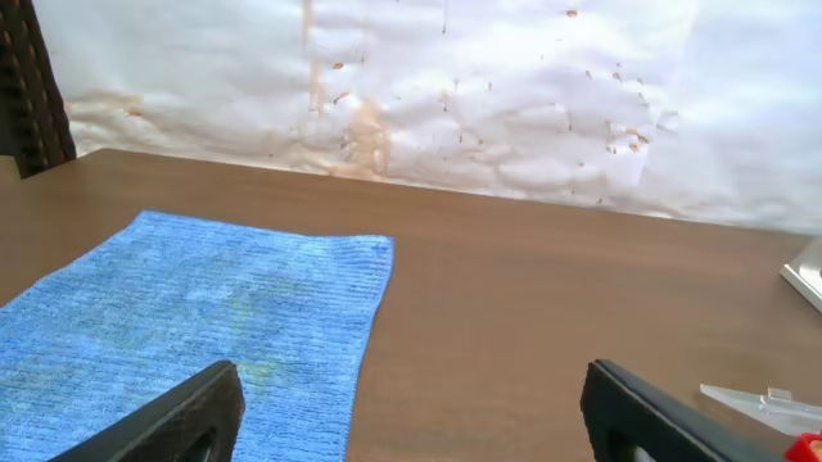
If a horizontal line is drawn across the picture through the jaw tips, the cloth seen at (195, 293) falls above it.
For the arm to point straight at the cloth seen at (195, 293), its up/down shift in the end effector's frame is 13.9 centimeters down.
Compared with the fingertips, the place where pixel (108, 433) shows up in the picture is lower.
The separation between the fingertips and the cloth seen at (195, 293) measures 32.9 centimeters.
